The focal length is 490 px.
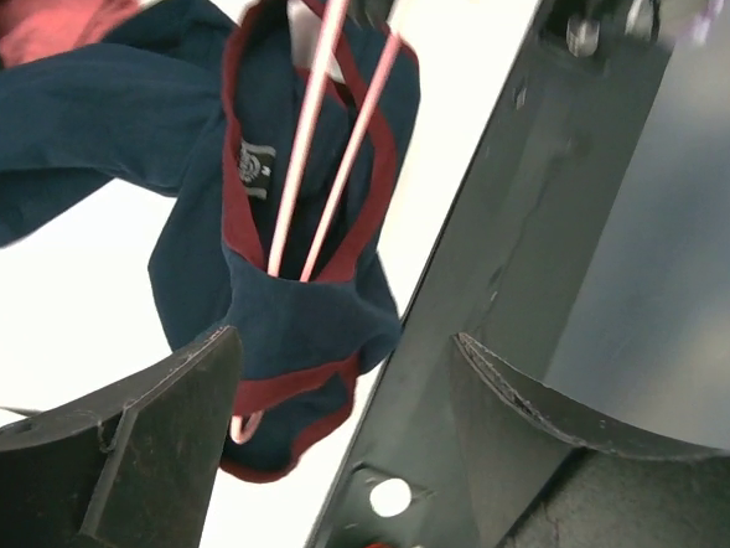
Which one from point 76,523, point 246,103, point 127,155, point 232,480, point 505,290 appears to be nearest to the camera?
point 76,523

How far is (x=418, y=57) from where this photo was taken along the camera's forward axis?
441 mm

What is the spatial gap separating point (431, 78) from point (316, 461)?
1.145ft

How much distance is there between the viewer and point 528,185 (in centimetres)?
44.0

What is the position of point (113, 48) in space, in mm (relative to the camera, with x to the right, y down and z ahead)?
(-184, -164, 354)

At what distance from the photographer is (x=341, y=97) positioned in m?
0.37

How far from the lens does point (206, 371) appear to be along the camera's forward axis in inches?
4.63

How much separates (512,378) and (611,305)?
0.38m

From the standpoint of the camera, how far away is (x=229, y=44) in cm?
33.7

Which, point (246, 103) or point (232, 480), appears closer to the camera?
point (246, 103)

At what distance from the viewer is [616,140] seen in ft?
1.48

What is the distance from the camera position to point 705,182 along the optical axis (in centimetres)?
45.5

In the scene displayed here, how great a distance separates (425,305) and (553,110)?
8.42 inches

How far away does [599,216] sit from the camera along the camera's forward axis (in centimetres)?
44.3

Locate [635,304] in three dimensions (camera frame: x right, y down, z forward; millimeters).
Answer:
(243, 27, 438)

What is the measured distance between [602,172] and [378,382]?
278 millimetres

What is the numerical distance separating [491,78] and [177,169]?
285mm

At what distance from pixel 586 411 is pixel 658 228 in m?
0.43

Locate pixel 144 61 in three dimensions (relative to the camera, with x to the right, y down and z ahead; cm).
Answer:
(-16.1, -15.4, 35.3)

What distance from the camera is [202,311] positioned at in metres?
0.38

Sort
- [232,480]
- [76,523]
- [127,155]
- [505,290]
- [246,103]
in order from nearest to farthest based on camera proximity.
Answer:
1. [76,523]
2. [246,103]
3. [127,155]
4. [232,480]
5. [505,290]

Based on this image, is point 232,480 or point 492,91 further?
point 492,91

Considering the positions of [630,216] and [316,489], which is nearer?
[316,489]
